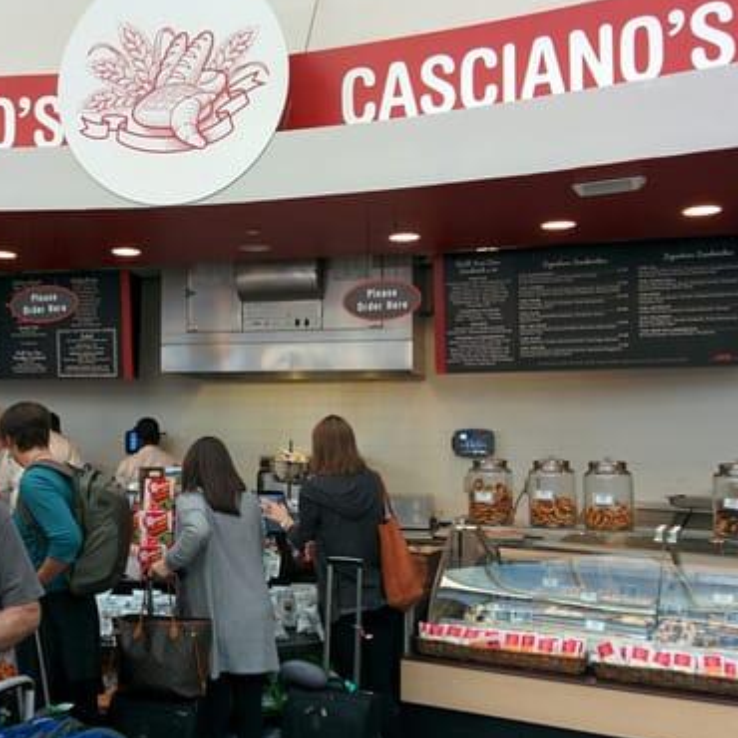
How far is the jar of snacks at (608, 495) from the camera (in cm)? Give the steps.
Edges: (608, 459), (608, 531)
Physical size ≈ 31.8 cm
Apparent size = 531 − 459 = 72 px
Focal length ≈ 970 px
Depth = focal length × physical size / apparent size = 970 × 31.8 / 72 = 428.4 cm
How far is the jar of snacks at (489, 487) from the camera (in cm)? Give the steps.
Edges: (490, 456), (490, 525)
Physical size ≈ 31.8 cm
Apparent size = 525 − 456 = 69 px
Depth = focal length × physical size / apparent size = 970 × 31.8 / 69 = 447.0 cm
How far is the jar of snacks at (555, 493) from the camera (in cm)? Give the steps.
Edges: (552, 458), (552, 528)
Physical size ≈ 32.1 cm
Apparent size = 528 − 458 = 70 px
Depth = focal length × physical size / apparent size = 970 × 32.1 / 70 = 444.8 cm
